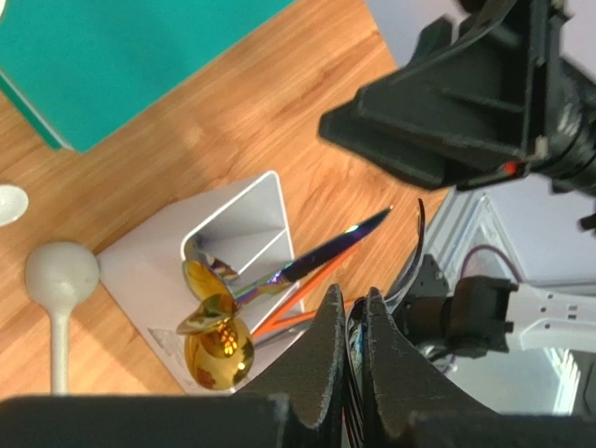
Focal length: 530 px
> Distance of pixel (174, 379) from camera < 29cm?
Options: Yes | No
No
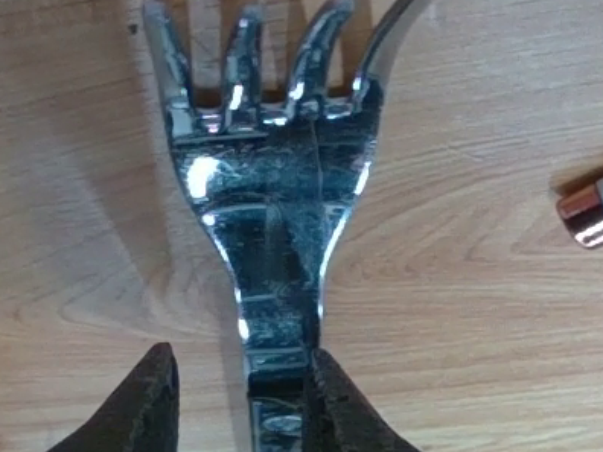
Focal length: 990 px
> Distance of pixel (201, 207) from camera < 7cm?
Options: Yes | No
No
